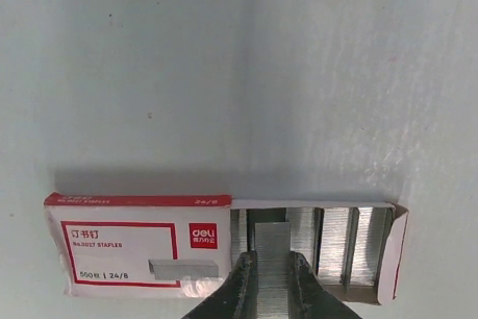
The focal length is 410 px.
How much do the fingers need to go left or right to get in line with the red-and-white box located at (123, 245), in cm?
left: 5.5
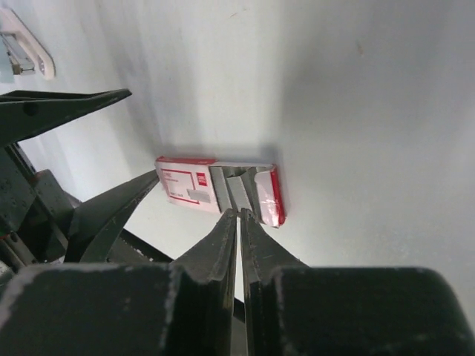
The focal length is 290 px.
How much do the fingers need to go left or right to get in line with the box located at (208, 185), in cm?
left: 2.1
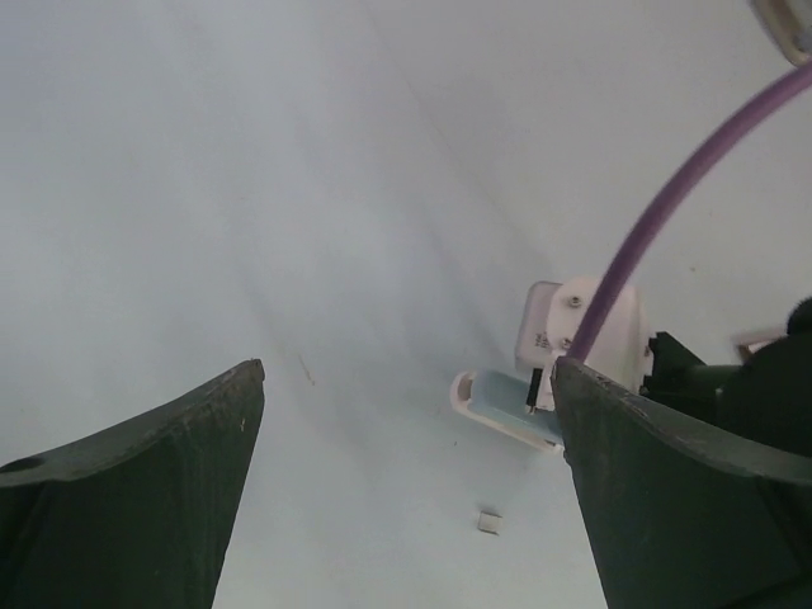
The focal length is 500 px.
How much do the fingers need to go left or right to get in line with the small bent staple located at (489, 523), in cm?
right: 5.9
